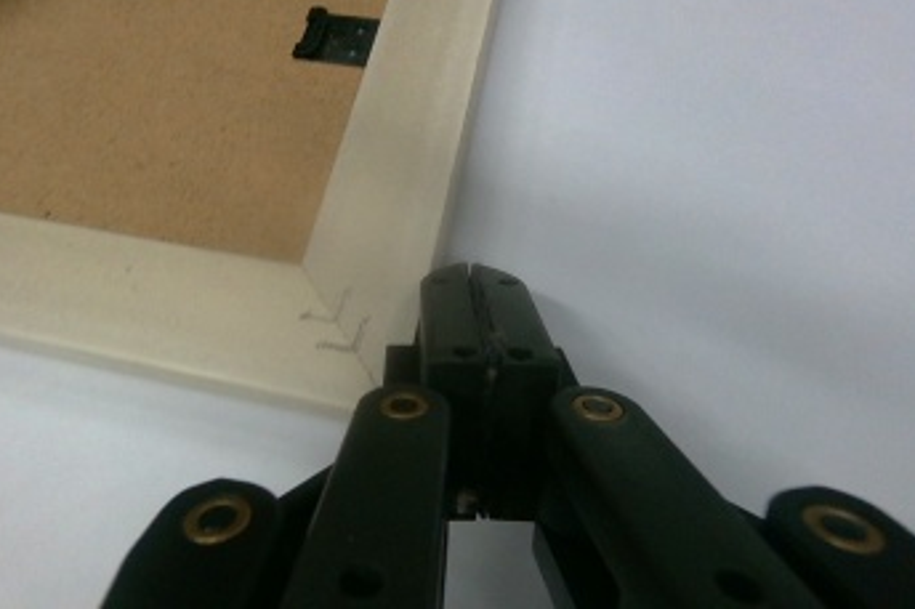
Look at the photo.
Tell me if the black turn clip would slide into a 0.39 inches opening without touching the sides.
No

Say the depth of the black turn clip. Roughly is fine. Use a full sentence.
The distance from the camera to the black turn clip is 7 inches.

